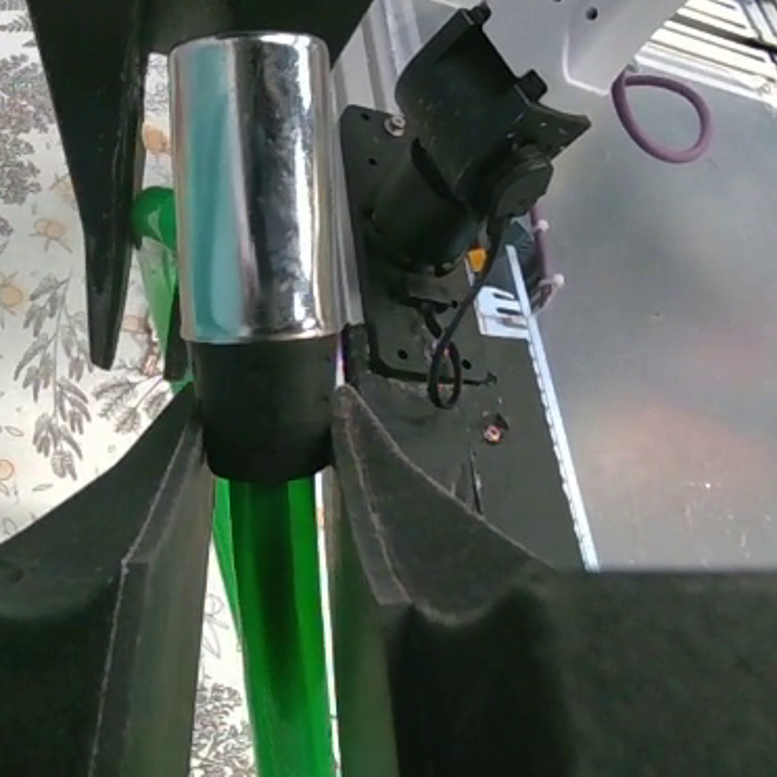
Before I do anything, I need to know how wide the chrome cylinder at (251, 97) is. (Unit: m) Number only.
0.020
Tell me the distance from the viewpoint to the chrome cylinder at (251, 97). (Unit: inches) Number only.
4.1
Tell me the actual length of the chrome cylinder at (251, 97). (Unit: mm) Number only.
37
